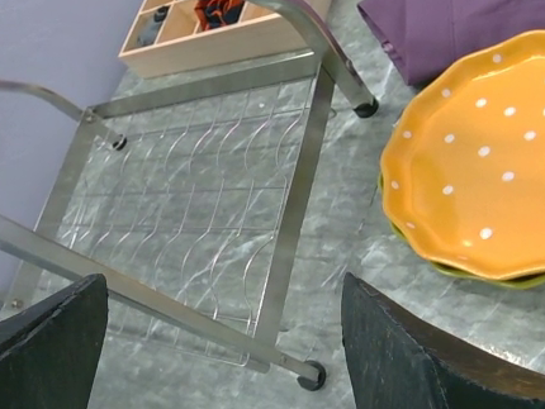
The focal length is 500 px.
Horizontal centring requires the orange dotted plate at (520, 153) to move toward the left.
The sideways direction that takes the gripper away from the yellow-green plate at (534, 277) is left.
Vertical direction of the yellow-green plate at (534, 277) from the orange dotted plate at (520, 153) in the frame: down
